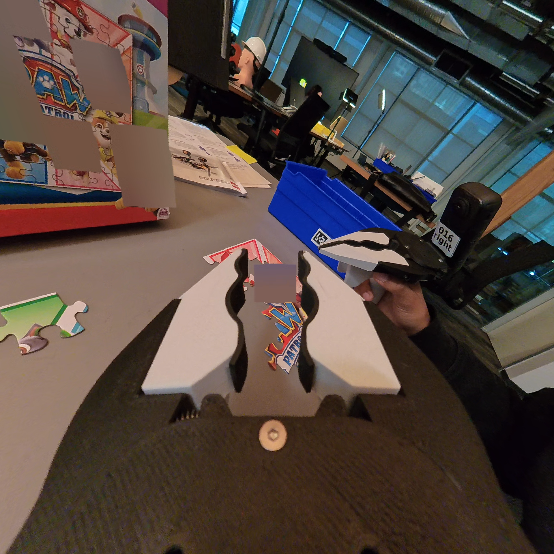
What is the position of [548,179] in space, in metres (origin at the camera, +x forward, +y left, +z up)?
(1.916, -2.241, 0.803)

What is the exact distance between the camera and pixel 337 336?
0.259 feet

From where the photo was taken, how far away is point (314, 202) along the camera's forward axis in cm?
42.0

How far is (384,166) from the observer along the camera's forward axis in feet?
7.184

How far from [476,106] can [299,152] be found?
14.179 feet

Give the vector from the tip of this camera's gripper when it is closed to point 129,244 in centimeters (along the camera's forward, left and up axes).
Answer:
(9.0, 15.4, 1.9)

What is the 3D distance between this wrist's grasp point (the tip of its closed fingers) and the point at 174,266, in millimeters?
151

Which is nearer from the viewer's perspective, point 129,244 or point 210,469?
point 210,469

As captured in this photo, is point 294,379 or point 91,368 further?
point 294,379

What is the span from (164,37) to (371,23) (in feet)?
22.837

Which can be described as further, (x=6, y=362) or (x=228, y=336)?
(x=6, y=362)

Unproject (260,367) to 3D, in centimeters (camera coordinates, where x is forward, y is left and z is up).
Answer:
(22.2, 1.5, -8.7)

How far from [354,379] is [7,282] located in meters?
0.236

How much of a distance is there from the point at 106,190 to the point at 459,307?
6.998 feet

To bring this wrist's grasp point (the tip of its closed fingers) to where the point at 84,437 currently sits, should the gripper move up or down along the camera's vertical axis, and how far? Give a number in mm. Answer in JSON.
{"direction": "down", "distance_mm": 51}

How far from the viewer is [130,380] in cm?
6.5

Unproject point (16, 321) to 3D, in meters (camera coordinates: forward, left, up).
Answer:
(0.152, 0.170, -0.029)

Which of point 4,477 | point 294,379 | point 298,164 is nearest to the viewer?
point 4,477

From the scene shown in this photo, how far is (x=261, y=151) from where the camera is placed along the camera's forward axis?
2.311 meters

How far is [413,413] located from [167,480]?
56mm

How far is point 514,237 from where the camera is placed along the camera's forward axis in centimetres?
430.9

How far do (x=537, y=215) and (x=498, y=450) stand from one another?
6.086 m

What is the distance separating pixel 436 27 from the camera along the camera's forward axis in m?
3.651

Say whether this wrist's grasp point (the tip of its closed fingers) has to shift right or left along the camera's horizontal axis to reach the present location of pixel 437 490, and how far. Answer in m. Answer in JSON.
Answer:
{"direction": "right", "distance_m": 0.030}

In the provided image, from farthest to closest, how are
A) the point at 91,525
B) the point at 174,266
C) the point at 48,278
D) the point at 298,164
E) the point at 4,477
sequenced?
the point at 298,164
the point at 174,266
the point at 48,278
the point at 4,477
the point at 91,525

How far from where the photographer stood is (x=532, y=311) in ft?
9.475

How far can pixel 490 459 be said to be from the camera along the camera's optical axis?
307 mm
